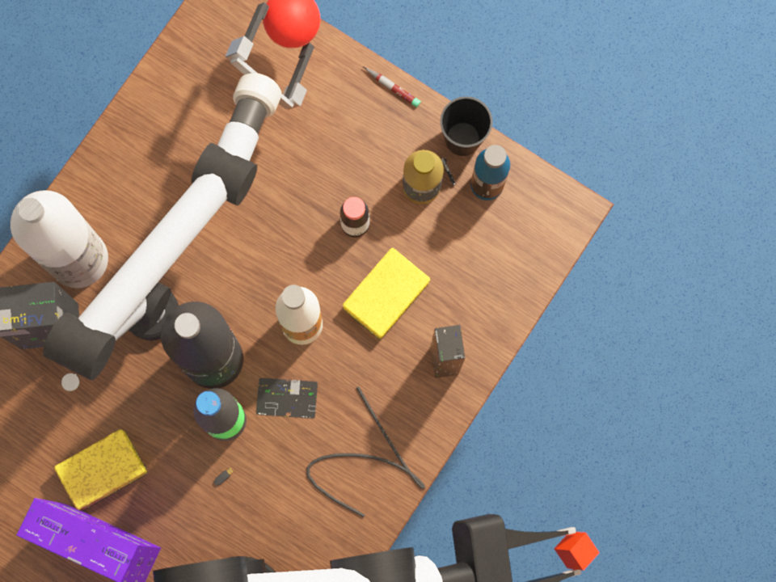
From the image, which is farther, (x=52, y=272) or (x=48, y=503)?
(x=52, y=272)

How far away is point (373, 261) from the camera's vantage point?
2214mm

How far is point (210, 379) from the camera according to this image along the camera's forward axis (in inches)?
81.67

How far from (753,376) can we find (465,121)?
36.05 inches

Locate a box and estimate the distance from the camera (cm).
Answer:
(88, 541), 192.9 cm

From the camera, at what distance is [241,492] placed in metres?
2.151

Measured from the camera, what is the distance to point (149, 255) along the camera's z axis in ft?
6.355

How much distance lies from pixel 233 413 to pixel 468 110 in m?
0.571

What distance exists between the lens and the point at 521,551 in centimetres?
276.3

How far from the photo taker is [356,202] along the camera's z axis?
2.125 meters

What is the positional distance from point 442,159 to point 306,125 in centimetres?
21.1

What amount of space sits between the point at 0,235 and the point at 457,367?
1.157 m

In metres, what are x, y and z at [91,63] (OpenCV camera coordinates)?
(-0.579, -0.445, 2.929)

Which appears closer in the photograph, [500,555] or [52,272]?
[500,555]

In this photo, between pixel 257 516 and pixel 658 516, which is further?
pixel 658 516

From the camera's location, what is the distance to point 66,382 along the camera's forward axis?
2.176 m

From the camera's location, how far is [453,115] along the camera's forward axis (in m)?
2.212

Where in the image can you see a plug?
[223,476]

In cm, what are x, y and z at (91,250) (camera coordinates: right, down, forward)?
(-41.4, -5.7, 209.5)
